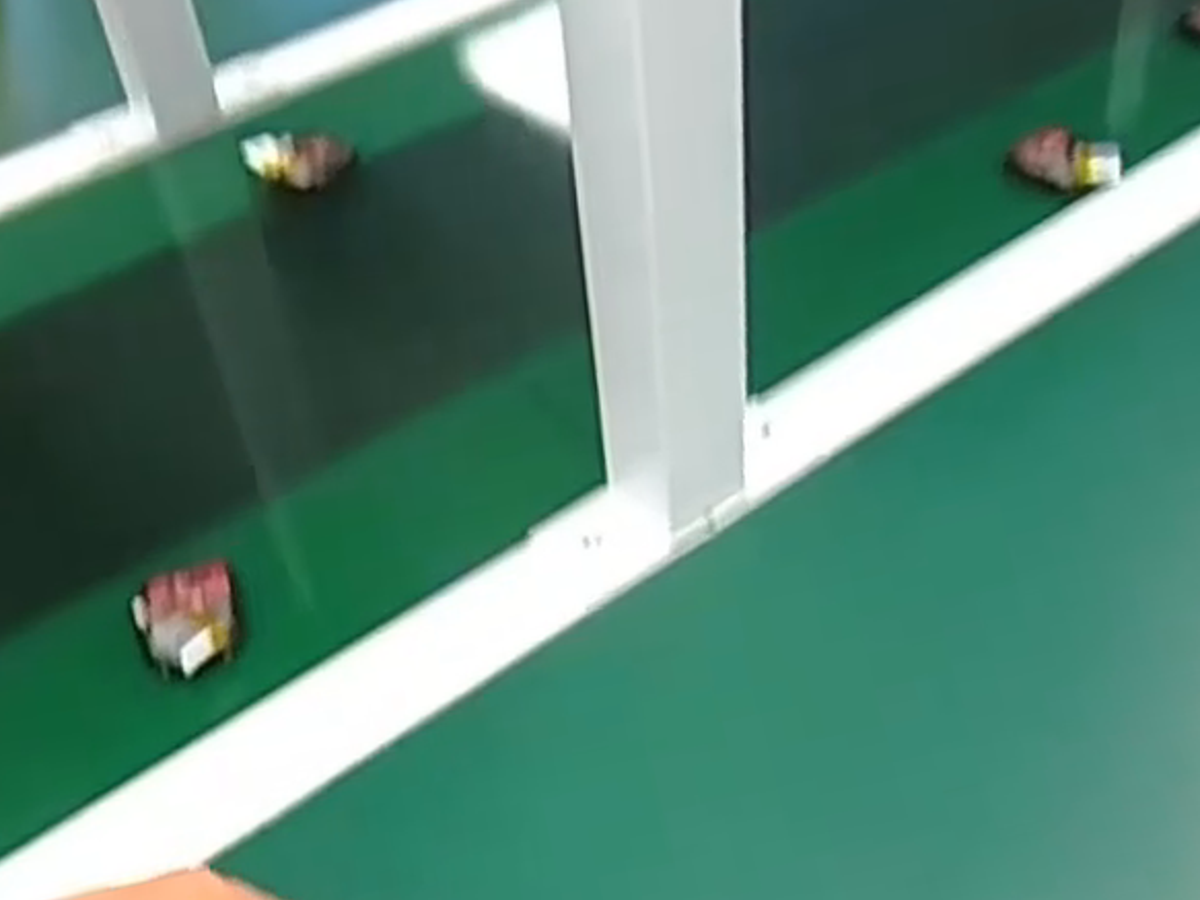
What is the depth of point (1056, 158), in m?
0.711
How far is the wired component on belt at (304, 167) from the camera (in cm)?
77.2
